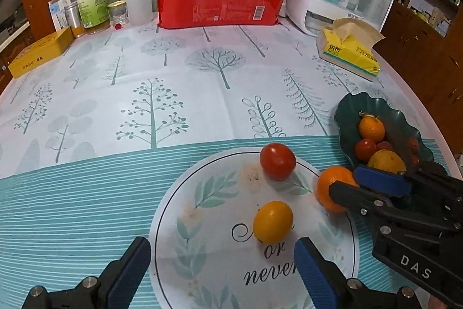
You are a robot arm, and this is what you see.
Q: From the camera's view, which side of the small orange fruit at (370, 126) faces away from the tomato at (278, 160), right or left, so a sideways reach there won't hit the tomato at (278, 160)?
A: Right.
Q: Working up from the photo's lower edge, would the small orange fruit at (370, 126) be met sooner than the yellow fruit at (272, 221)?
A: No.
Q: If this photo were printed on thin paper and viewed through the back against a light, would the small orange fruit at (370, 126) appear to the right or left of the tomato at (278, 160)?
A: Left.
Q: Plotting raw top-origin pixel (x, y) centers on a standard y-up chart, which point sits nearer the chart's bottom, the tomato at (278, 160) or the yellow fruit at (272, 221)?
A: The tomato.
